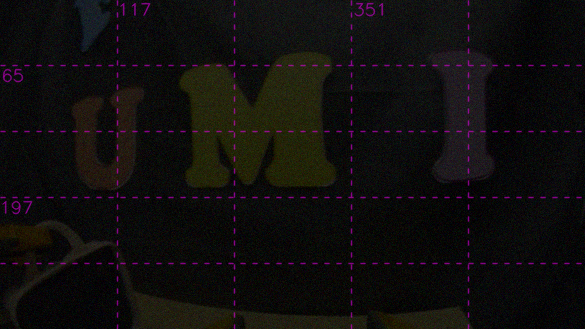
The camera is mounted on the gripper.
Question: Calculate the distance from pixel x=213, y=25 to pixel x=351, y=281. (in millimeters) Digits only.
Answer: 778

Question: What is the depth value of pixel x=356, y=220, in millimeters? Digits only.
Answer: 732

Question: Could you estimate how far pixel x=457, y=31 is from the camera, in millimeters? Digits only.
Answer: 657

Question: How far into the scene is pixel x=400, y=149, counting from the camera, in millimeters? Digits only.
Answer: 702

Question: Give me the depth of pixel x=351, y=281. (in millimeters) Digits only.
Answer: 761

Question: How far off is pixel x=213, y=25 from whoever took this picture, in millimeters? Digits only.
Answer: 760

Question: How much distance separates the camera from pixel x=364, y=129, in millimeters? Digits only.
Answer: 716

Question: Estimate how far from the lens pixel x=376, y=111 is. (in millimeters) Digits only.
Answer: 709

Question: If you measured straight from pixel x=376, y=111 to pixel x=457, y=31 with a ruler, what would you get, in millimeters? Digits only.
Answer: 296

